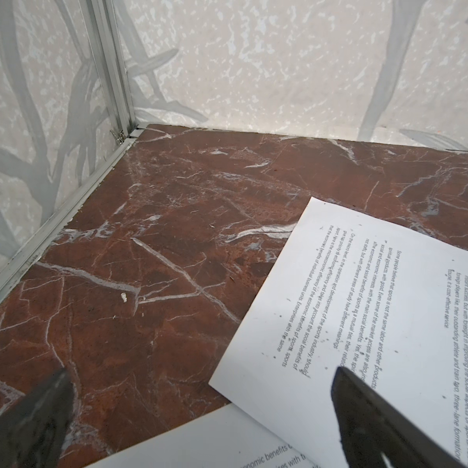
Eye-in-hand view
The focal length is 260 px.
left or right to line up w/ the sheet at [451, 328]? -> Easy: right.
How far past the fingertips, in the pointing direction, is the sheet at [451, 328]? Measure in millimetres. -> Something like 74 mm.
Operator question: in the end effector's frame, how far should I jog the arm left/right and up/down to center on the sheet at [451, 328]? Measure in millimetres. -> It's 178 mm to the right and 52 mm down.
